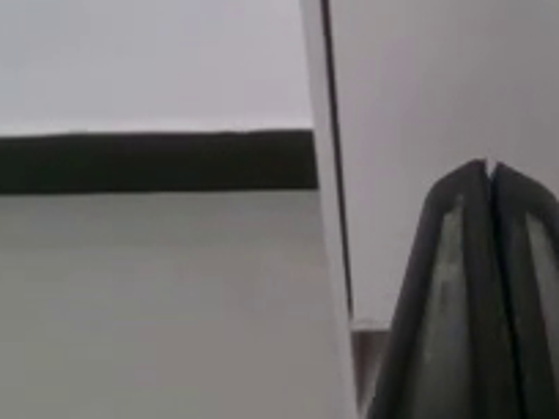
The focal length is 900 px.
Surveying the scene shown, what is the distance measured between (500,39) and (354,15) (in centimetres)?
5.6

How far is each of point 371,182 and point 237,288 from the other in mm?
261

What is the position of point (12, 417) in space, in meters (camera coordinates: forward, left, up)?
(0.592, 0.168, -0.133)

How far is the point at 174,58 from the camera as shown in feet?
2.000

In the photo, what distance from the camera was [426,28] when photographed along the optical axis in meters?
0.330

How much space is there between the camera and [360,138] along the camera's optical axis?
1.216 feet

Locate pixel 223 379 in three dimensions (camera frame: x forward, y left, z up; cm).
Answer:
(59.1, 3.6, -11.1)

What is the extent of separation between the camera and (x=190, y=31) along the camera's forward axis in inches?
23.42

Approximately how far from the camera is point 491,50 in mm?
335

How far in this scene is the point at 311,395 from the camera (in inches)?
22.72

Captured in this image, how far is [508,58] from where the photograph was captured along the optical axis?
337 millimetres

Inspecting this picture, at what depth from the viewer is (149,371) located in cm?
60.0

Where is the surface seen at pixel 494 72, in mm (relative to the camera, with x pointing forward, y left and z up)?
(343, -84, 54)

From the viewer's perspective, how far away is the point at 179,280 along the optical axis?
0.639 meters
